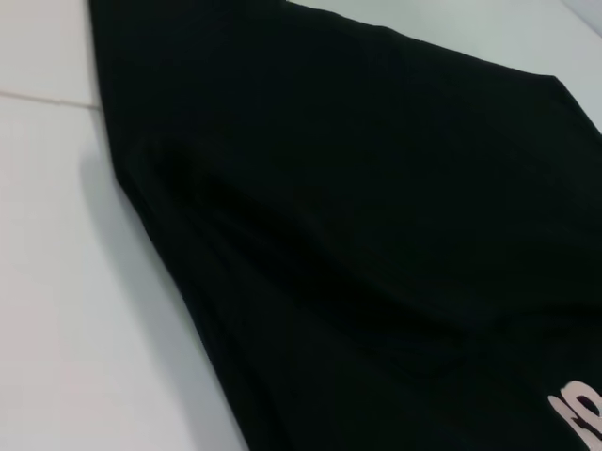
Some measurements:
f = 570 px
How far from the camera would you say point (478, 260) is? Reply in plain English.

From the viewpoint of this photo, point (478, 260) is 13.8 inches away.

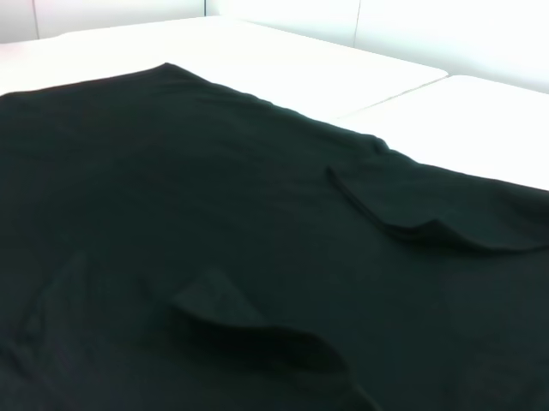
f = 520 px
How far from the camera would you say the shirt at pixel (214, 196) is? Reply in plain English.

From the viewpoint of this photo, the shirt at pixel (214, 196) is 18.3 inches away.

